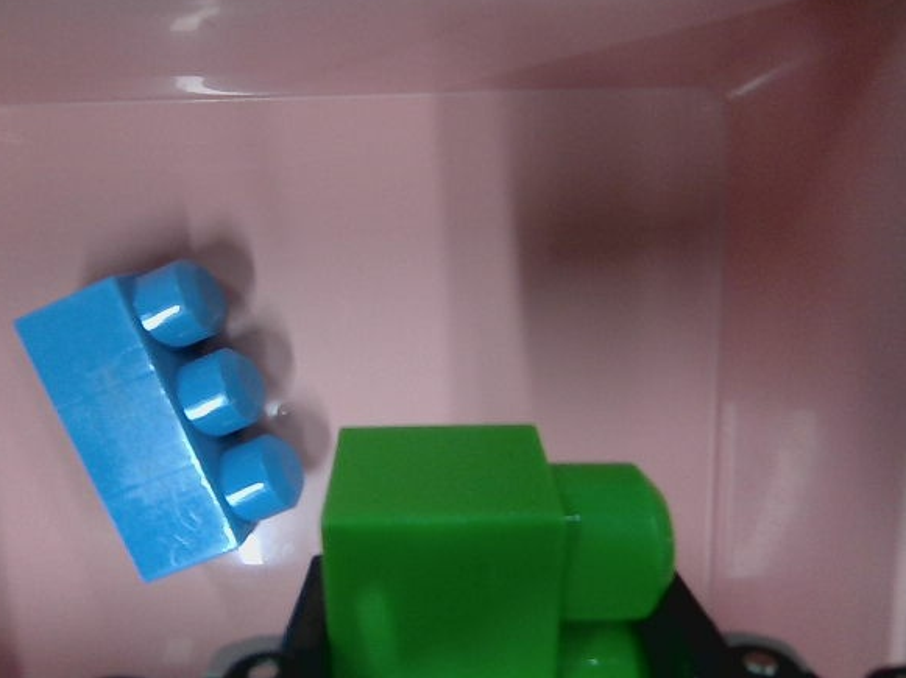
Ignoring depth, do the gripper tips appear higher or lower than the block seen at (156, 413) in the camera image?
lower
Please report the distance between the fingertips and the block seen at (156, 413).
0.129m
